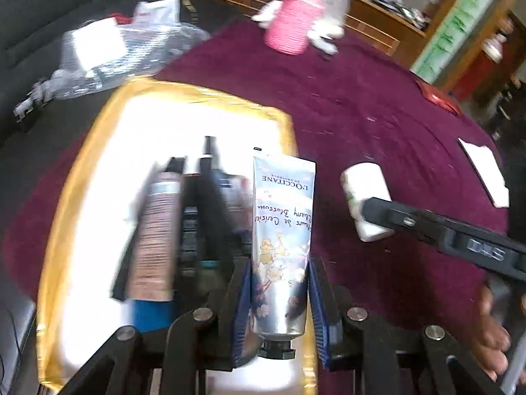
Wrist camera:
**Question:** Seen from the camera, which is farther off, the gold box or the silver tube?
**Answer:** the gold box

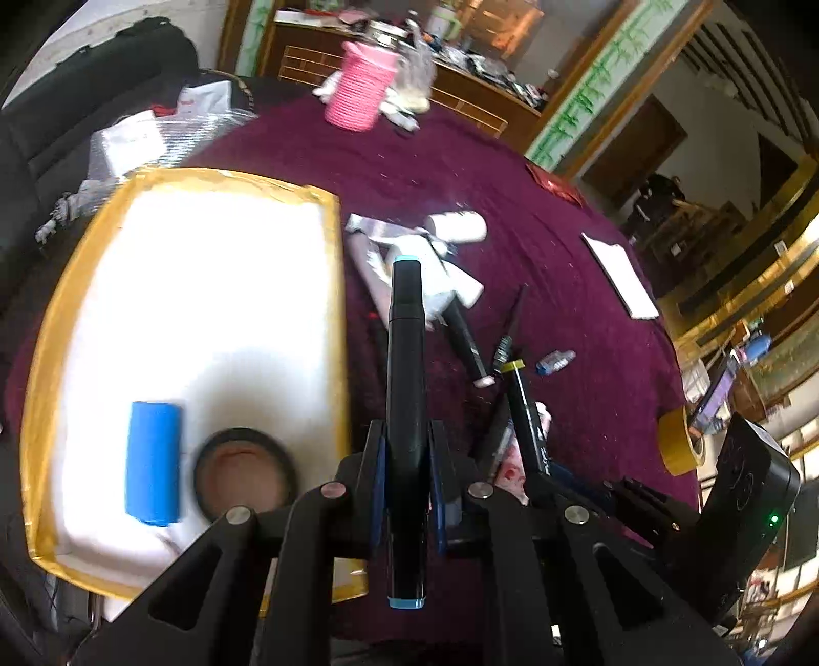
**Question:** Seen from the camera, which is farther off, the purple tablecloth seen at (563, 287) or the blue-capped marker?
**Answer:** the purple tablecloth

